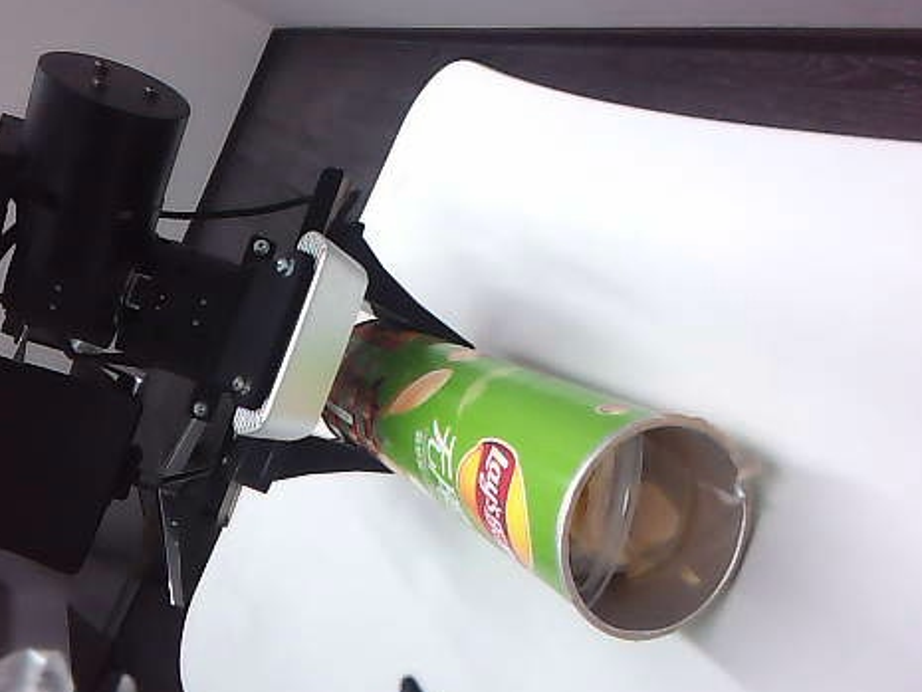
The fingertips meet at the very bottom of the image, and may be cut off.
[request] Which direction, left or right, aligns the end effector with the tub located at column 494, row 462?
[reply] Hmm, right.
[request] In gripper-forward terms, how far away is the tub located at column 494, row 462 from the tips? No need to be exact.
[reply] That'd be 0.17 metres.
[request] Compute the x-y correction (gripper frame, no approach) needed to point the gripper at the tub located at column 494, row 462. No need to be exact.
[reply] Move the gripper 0.05 metres to the right and 0.11 metres down.
